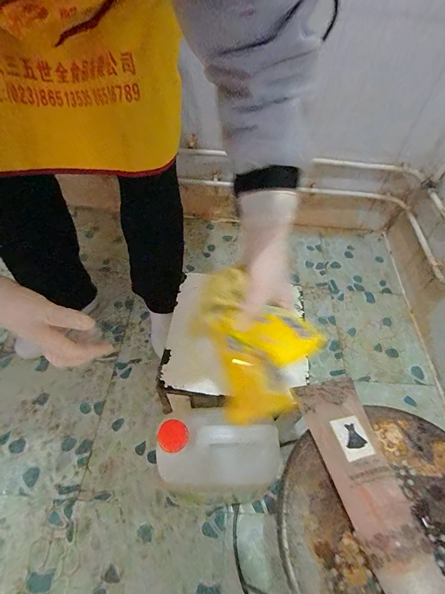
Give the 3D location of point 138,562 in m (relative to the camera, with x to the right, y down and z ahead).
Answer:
(-0.156, 0.492, 0.571)

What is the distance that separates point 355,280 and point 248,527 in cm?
76.9

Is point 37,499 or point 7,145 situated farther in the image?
point 37,499

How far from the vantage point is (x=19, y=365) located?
2.622ft

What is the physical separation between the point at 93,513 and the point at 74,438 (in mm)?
157

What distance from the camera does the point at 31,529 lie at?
59.8 centimetres

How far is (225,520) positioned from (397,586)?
41.0 cm

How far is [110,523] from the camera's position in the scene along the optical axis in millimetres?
606

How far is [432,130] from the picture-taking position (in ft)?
2.777

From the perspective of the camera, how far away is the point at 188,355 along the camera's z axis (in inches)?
21.29

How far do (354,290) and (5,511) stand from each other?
3.448 feet

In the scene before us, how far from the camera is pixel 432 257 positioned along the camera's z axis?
0.854 metres

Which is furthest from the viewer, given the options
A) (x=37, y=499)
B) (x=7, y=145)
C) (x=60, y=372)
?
(x=60, y=372)

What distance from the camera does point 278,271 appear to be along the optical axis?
355 mm

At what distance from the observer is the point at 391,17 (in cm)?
71.3

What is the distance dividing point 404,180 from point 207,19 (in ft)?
3.123

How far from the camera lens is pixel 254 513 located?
62.7cm

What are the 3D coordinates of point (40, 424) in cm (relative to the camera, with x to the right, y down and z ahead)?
(-42.2, 29.7, 71.6)

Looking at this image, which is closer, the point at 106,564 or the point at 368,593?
the point at 368,593

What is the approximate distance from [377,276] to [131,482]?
0.936 meters

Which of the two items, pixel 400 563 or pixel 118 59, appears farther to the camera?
pixel 118 59

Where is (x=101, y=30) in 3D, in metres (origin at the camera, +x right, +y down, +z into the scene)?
(-0.169, -0.373, 0.432)

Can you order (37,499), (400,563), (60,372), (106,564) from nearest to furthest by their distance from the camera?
1. (400,563)
2. (106,564)
3. (37,499)
4. (60,372)
